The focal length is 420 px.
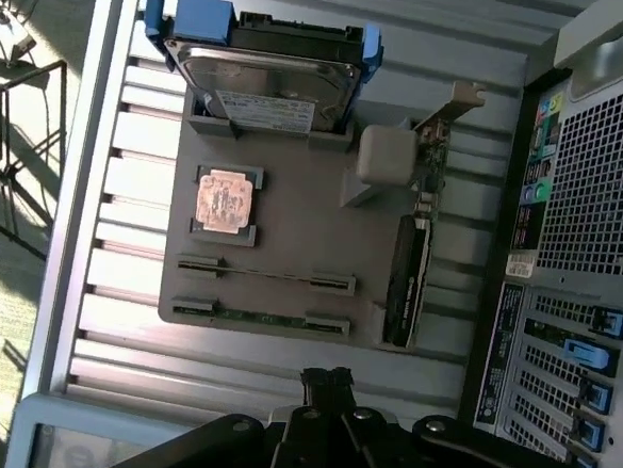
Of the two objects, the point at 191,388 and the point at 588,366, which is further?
the point at 191,388

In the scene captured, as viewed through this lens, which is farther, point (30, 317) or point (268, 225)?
point (30, 317)

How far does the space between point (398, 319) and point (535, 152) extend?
0.585 ft

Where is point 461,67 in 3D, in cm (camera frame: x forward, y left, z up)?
(36.7, -12.9, 14.3)

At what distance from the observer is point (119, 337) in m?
0.352

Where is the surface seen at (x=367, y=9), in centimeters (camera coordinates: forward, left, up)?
(36.4, -4.8, 19.3)

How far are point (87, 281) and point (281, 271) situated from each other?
16.7 centimetres

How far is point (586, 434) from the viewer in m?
0.229

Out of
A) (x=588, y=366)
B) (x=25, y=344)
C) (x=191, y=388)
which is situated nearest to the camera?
(x=588, y=366)

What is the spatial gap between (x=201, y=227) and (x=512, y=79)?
294mm

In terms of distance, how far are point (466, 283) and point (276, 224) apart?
0.172m

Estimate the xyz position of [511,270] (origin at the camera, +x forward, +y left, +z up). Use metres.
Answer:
(0.341, -0.162, -0.029)

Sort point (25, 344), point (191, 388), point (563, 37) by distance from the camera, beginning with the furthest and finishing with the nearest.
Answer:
point (25, 344)
point (191, 388)
point (563, 37)

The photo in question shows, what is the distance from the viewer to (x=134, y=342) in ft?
1.153

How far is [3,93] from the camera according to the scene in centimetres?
109.1

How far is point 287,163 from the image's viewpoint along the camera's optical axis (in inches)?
13.88

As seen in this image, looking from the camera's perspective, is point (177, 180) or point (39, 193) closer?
point (177, 180)

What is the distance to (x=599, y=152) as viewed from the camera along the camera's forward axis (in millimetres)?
269

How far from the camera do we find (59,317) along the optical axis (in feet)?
1.154

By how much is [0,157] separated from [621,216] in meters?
1.353

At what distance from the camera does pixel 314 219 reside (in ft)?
1.157

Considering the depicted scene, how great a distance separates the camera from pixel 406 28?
36.5 cm

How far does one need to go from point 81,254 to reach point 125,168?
82 mm
